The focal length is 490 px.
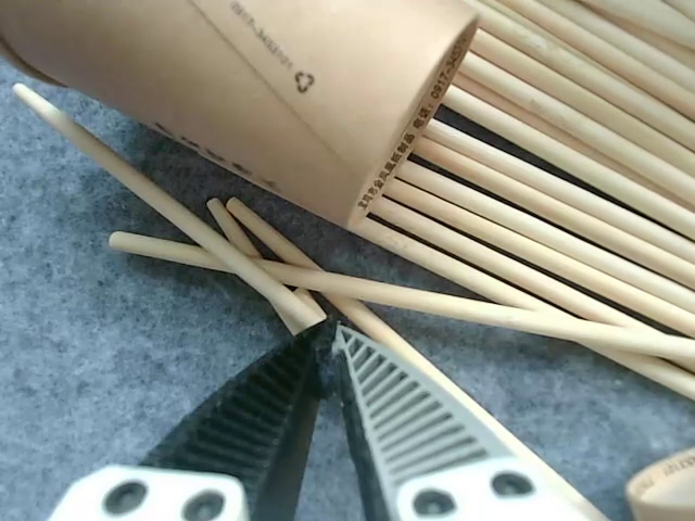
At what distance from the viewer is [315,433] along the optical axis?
136mm

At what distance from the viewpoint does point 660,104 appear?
130 mm

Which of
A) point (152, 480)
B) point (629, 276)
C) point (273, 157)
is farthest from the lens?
point (629, 276)

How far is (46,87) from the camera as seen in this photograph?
156 mm

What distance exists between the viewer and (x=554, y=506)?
0.07 metres

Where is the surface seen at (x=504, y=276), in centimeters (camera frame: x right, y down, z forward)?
(4.2, 0.4, 13.2)

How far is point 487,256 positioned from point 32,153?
14.1 cm

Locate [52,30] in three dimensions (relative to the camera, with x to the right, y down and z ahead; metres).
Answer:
(-0.059, -0.046, 0.098)

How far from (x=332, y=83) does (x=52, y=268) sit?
11.2 cm

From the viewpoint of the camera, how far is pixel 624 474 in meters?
0.13

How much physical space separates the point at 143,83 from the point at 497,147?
93mm

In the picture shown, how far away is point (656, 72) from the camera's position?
132 millimetres

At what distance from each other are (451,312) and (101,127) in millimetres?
119

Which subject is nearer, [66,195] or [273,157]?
[273,157]

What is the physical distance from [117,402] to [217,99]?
0.10 metres

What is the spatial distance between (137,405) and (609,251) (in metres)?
0.14

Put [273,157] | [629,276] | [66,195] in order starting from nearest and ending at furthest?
[273,157], [629,276], [66,195]

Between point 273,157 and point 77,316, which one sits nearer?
point 273,157

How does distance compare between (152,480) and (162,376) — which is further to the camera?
(162,376)

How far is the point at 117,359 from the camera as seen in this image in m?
0.14

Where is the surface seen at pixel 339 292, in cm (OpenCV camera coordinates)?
(-0.2, 0.8, 13.2)

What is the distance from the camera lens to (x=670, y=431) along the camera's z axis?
127 mm

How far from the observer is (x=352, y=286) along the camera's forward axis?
0.429 feet
